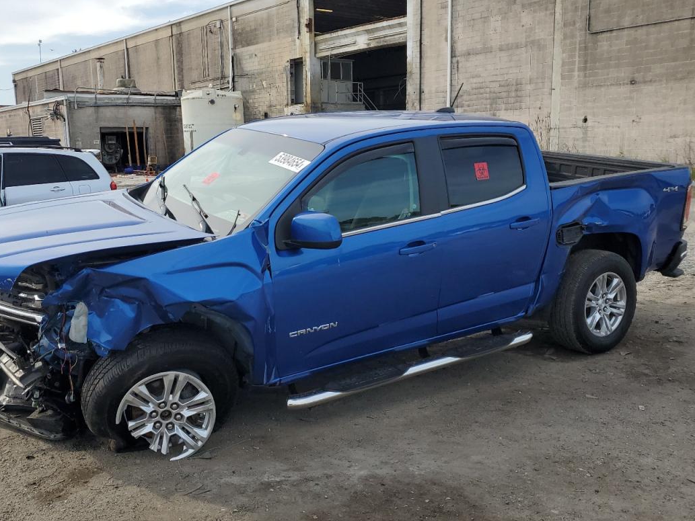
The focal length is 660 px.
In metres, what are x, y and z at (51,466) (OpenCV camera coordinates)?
(-1.67, 1.16, 3.61)

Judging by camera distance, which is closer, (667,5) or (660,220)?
(660,220)

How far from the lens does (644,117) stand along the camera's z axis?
1940 cm

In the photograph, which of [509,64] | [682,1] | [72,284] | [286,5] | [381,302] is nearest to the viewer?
[72,284]

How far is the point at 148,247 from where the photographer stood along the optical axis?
3.50 m

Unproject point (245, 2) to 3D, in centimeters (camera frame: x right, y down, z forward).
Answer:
(-515, -1295, 3311)

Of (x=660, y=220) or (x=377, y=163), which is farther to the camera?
(x=660, y=220)

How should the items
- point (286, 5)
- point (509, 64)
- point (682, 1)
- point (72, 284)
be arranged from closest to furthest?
1. point (72, 284)
2. point (682, 1)
3. point (509, 64)
4. point (286, 5)

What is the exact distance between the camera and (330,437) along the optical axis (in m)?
4.06

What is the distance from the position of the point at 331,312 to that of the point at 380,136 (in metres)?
1.19

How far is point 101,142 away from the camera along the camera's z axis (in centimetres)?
3098

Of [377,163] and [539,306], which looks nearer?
[377,163]

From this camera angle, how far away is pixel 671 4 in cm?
1839

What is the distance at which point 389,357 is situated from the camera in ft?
17.3

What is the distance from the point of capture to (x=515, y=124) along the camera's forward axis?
5.00 metres

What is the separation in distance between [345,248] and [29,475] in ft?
7.17

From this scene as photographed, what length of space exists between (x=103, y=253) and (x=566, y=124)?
20070 millimetres

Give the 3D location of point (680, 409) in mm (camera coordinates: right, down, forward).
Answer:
(2244, 1005, 4509)

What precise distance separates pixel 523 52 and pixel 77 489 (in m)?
21.6

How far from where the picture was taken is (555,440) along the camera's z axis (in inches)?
160

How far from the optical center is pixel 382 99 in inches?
1452

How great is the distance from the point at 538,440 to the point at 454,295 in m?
1.06

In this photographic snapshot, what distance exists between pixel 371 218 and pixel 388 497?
1.66 metres
